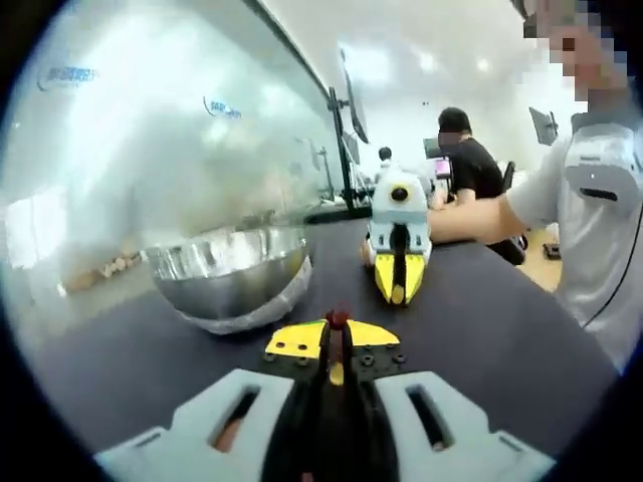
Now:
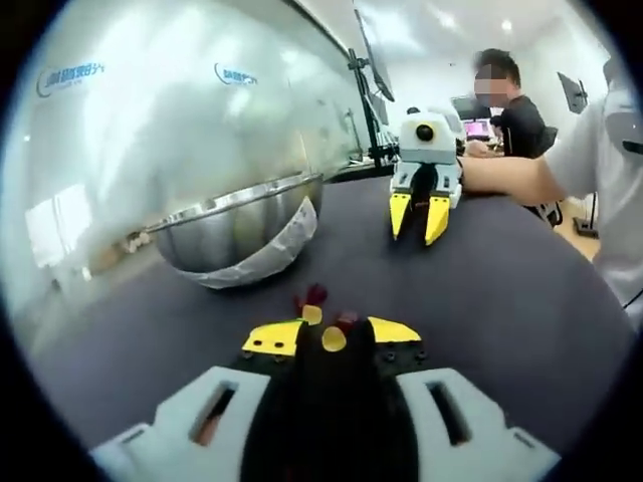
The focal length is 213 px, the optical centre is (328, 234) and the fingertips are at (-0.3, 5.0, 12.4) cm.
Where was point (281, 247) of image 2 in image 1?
[285, 299]
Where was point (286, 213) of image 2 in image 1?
[288, 269]
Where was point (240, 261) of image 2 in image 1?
[250, 311]
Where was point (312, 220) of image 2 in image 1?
[309, 274]
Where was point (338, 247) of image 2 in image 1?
[323, 294]
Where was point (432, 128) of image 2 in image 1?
[407, 190]
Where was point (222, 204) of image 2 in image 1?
[219, 251]
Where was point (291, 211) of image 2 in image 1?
[294, 268]
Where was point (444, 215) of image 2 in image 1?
[420, 273]
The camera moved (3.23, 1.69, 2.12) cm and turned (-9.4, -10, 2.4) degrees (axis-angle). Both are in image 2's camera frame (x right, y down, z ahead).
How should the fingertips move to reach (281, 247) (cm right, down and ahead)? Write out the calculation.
Match in image 1: (285, 299)
Lens distortion: small
Without the rotation = (285, 299) rotated by (9.4, 10, -2.4) degrees = (326, 262)
Disparity in x = 326 − 281 = 45 px
Pixels from centre = 326 − 328 = -2 px
Depth = (focal length × move right − pixels from centre × move ahead) / disparity = (213 × 3.23 − (-2) × 2.12) / 45 = (687.99 − (-4.24)) / 45 = 692.23 / 45 = 15.4 cm
Right of the camera = (x − centre x) × depth / focal length = (281 − 328) × 15.4 / 213 = -3.4 cm
Down from the camera = (y − centre y) × depth / focal length = (247 − 234) × 15.4 / 213 = 0.9 cm
Offset = (right, down, depth) − fingertips = (-3.4, 0.9, 15.4) − (-0.3, 5.0, 12.4) = (-3.1, -4.1, 3.0) cm
Would the fingertips close on that exact spot? no
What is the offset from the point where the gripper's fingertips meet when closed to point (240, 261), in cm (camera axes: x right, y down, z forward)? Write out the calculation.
Match in image 1: (250, 311)
Lens distortion: small
Without the rotation = (250, 311) rotated by (9.4, 10, -2.4) degrees = (295, 273)
Disparity in x = 295 − 240 = 55 px
Pixels from centre = 295 − 328 = -33 px
Depth = (focal length × move right − pixels from centre × move ahead) / disparity = (213 × 3.23 − (-33) × 2.12) / 55 = (687.99 − (-69.96)) / 55 = 757.95 / 55 = 13.8 cm
Right of the camera ≈ -6.1 cm
Down from the camera ≈ 1.9 cm
Offset = (right, down, depth) − fingertips = (-6.1, 1.9, 13.8) − (-0.3, 5.0, 12.4) = (-5.8, -3.1, 1.4) cm
Would the fingertips close on that exact spot? no
